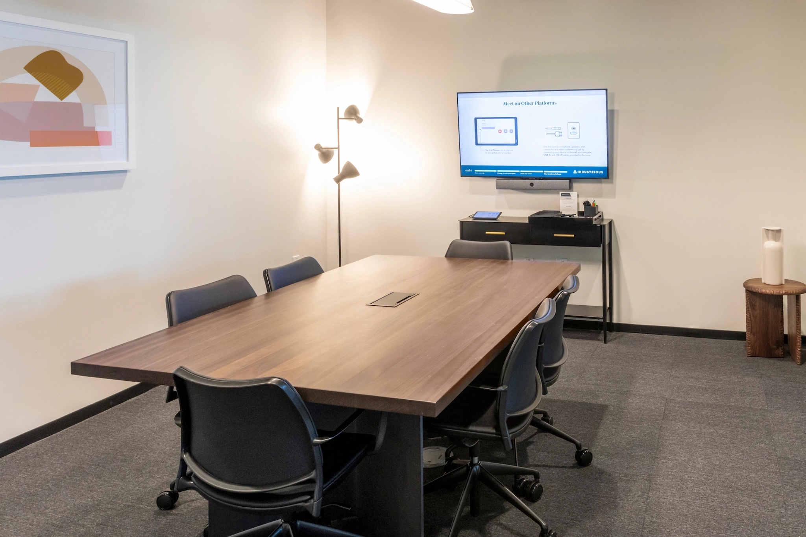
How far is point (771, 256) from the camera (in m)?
4.648
